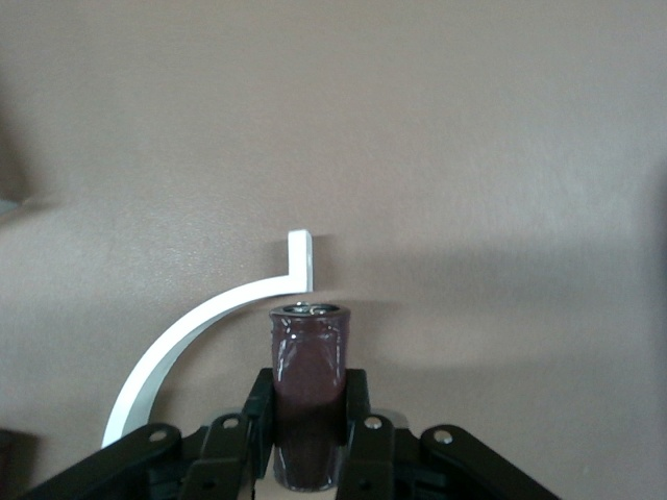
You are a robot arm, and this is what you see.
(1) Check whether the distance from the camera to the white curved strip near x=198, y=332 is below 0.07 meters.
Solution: no
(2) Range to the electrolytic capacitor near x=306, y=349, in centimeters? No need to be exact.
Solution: Depth: 14 centimeters.
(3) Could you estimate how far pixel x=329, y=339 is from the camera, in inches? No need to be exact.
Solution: It's roughly 5 inches from the lens.
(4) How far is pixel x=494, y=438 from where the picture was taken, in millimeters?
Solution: Looks like 183 millimeters.
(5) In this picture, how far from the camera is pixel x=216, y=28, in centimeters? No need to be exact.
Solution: About 19 centimeters from the camera.
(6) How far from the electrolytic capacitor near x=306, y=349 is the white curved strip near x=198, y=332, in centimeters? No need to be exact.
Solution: It's about 6 centimeters.
